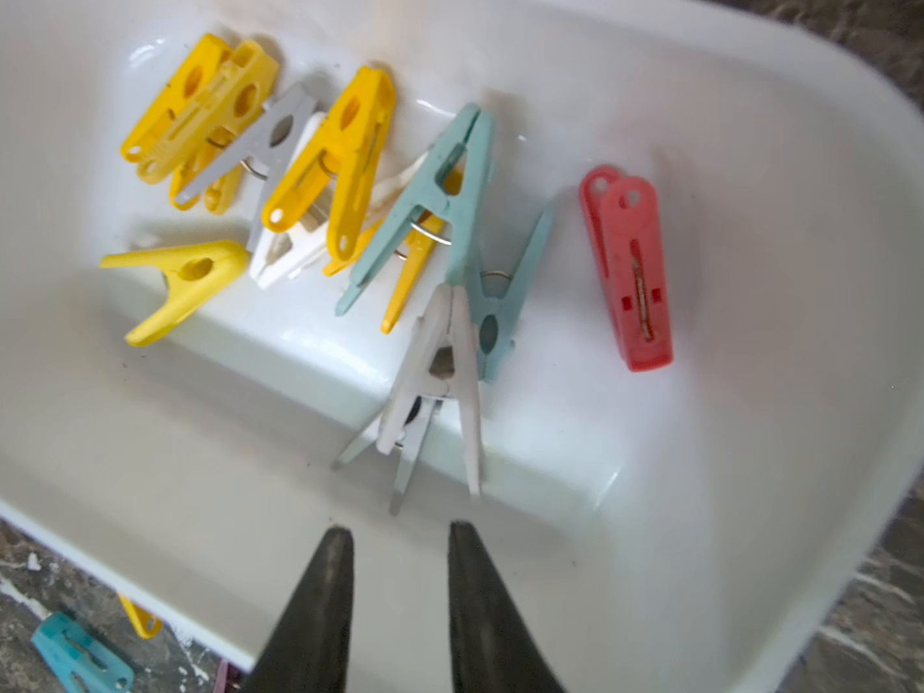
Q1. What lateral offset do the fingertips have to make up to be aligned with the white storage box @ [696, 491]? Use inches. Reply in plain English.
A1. Centering the tool tip on the white storage box @ [696, 491] calls for a sideways translation of 3.1 inches to the right.

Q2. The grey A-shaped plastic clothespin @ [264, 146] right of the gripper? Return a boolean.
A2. False

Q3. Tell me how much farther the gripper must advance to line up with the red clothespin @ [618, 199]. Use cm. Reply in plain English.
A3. Ignoring sideways offset, the red clothespin @ [618, 199] is ahead of the fingertips along the gripper's axis by 4.4 centimeters.

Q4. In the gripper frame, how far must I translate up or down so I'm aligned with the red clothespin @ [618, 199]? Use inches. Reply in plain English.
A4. The up/down move of the end effector in its own frame that lines it up with the red clothespin @ [618, 199] is 2.4 inches up.

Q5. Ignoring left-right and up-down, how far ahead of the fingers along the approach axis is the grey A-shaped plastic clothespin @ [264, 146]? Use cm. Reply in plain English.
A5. Along where the gripper points, the separation between its tips and the grey A-shaped plastic clothespin @ [264, 146] is 8.5 centimeters.

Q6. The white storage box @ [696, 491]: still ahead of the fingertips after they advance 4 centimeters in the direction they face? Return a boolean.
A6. False

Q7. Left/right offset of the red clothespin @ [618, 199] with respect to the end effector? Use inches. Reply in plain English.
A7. The side-to-side move that centers the gripper on the red clothespin @ [618, 199] is 2.1 inches to the right.

